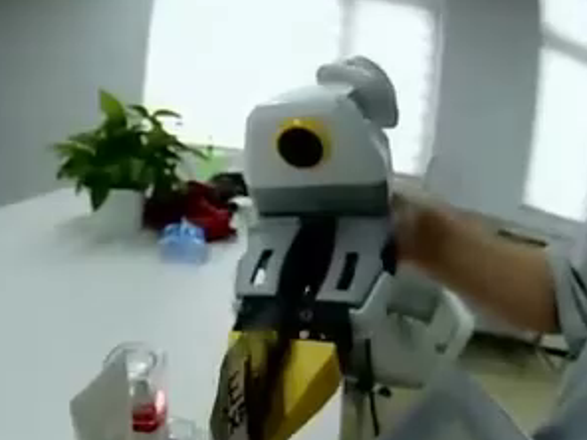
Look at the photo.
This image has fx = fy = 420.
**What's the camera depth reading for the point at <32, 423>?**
34.4 centimetres

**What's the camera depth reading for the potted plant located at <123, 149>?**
100.3 centimetres

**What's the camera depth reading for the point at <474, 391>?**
30.7 centimetres

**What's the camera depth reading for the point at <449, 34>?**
223.5 centimetres

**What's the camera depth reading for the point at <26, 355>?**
45.7 centimetres

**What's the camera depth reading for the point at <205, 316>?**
67.3 centimetres

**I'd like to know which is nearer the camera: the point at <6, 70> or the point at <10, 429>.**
the point at <10, 429>

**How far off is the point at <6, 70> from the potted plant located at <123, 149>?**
204.5 centimetres

